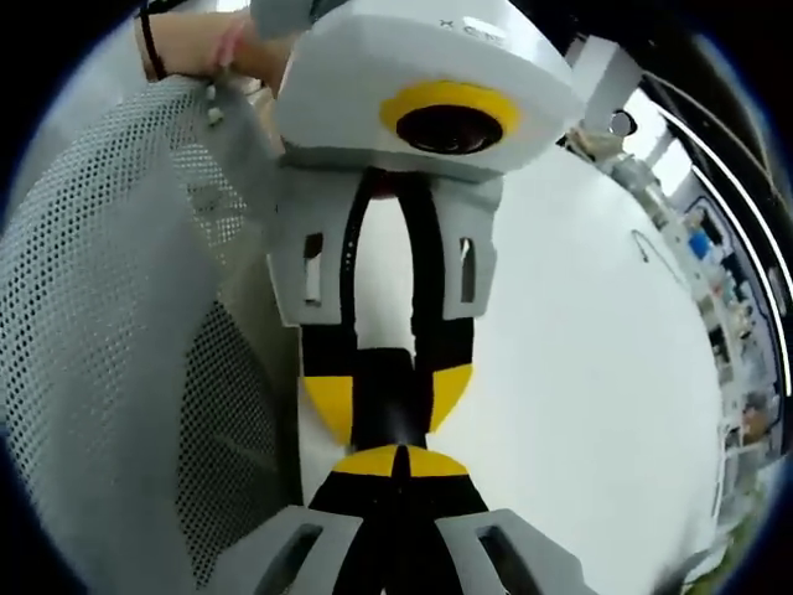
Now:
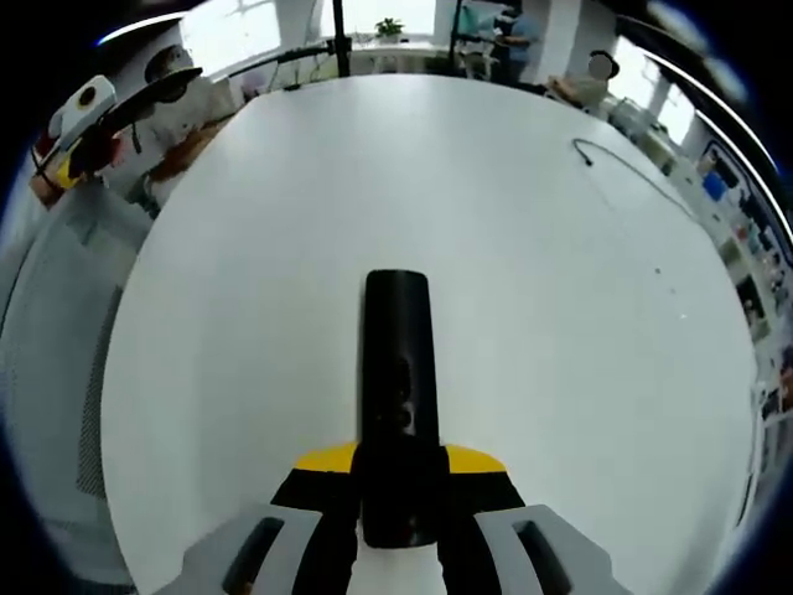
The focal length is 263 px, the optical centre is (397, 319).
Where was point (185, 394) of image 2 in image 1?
[521, 469]
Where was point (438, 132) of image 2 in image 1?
[578, 219]
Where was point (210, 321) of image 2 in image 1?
[529, 392]
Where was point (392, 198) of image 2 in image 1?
[593, 292]
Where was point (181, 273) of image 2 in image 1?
hidden
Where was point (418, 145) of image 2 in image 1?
[578, 234]
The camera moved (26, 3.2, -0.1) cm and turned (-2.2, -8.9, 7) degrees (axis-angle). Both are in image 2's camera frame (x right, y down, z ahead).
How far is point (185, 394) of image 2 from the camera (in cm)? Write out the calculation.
Same point in image 1: (521, 469)
Lens distortion: too large to triangulate
Depth by eye ≈ 13.0 cm
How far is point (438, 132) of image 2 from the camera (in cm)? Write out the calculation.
Same point in image 1: (578, 219)
Lens distortion: too large to triangulate
Depth by eye ≈ 27.0 cm
